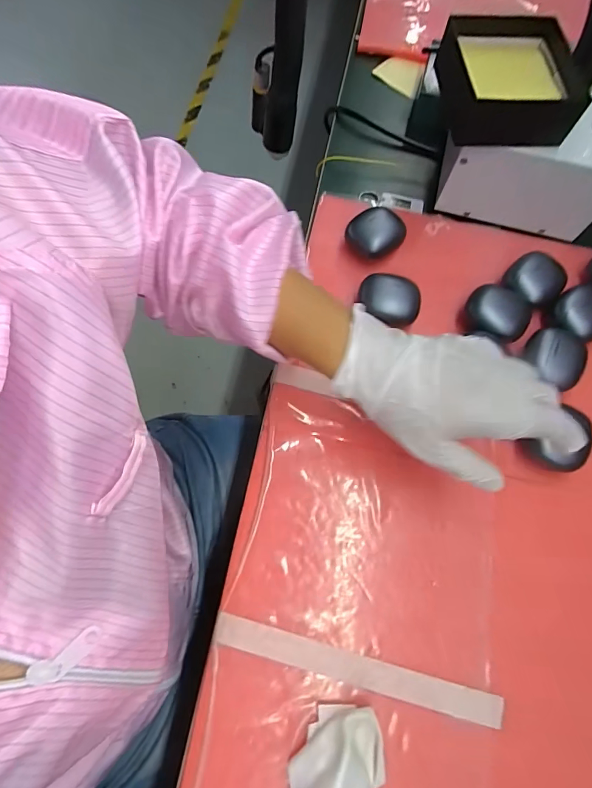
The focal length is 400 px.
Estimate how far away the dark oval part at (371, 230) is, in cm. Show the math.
Edges: (344, 233), (406, 233)
Real span: about 6.2 cm
Span in pixels = 406 - 344 = 62 px
Distance from the camera = focal length * real span / span in pixels = 400 * 6.2 / 62 = 40.0 cm
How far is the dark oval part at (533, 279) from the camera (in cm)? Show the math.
Edges: (512, 263), (558, 296)
Real span: about 5.5 cm
Span in pixels = sqrt((558 - 512)^2 + (296 - 263)^2) = 57 px
Distance from the camera = focal length * real span / span in pixels = 400 * 5.5 / 57 = 38.6 cm
